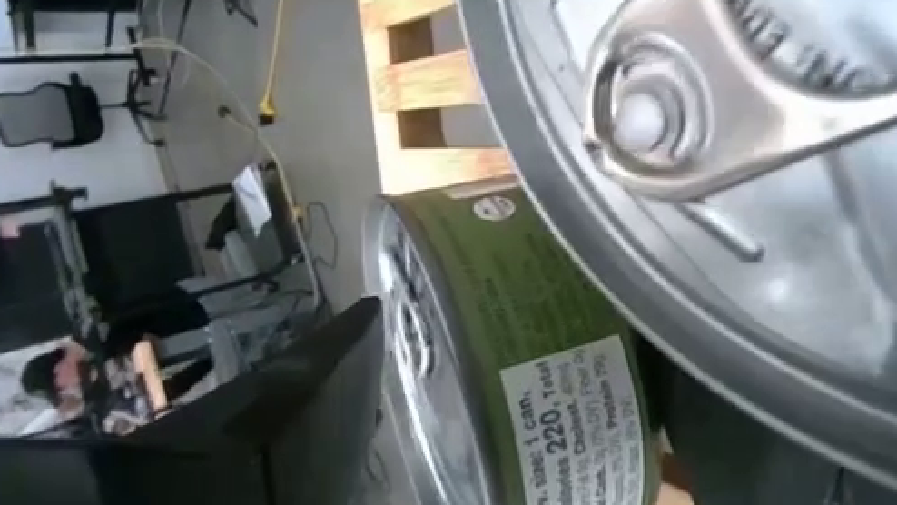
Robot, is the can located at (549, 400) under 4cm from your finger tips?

Yes

